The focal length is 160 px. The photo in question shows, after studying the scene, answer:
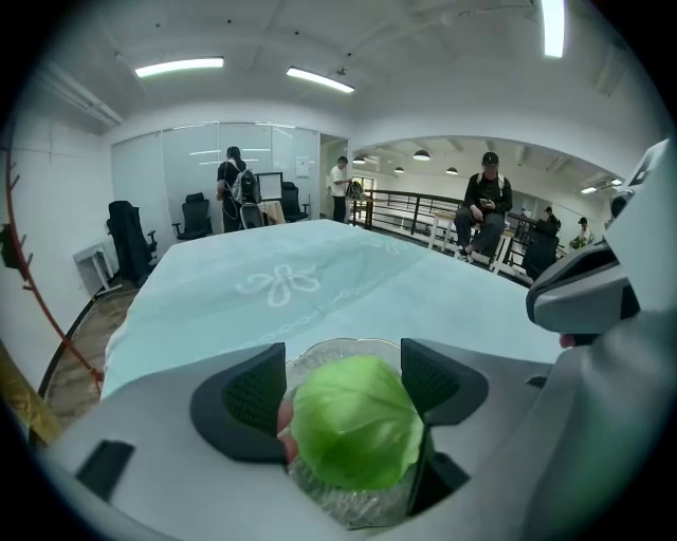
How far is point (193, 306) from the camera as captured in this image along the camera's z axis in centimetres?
20.9

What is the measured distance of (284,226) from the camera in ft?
2.338

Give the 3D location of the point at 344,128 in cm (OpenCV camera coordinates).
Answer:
(11.2, -348.7, 319.8)

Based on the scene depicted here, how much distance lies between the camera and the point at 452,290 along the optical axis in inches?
11.42

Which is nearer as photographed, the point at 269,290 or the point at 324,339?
the point at 324,339

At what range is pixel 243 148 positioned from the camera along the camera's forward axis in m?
2.269

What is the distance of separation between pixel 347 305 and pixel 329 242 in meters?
0.314

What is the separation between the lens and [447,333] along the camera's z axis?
0.193 metres

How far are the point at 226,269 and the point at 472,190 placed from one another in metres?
2.333

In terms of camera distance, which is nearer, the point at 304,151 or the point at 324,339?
the point at 324,339

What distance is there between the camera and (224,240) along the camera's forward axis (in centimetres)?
52.0

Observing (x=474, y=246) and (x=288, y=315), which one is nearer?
(x=288, y=315)

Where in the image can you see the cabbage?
[354,424]

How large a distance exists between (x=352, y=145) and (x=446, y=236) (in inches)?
128.06

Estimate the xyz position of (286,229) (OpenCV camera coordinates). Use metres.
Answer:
(-0.232, -0.170, 0.662)

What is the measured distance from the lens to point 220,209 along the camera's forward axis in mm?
2453

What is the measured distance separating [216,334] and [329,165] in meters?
4.655

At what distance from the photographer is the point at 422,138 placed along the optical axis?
229.6cm
